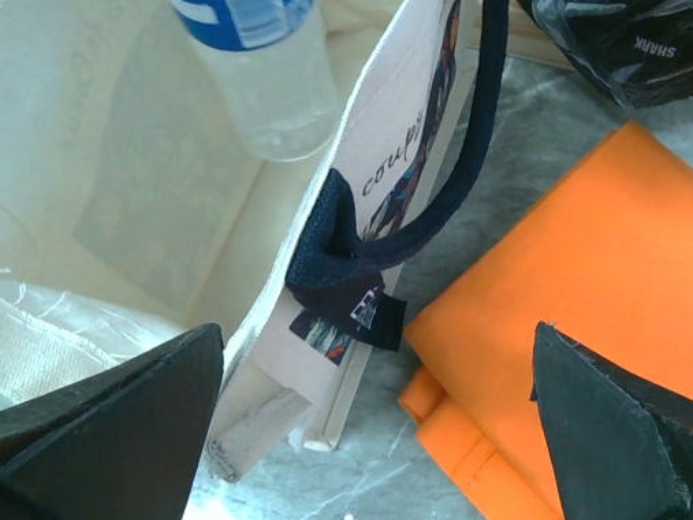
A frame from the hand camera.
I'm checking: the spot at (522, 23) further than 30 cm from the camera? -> yes
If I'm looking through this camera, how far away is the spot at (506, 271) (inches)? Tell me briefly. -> The estimated depth of the spot at (506, 271) from the camera is 14.2 in.
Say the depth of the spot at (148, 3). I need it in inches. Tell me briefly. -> Along the camera's viewing axis, the spot at (148, 3) is 11.6 in out.
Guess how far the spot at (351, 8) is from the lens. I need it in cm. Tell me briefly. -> Looking through the camera, the spot at (351, 8) is about 44.4 cm away.
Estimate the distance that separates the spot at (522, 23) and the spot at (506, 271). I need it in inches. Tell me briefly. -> From the spot at (522, 23) to the spot at (506, 271) it is 8.5 in.
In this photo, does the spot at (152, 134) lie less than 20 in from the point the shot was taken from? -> yes
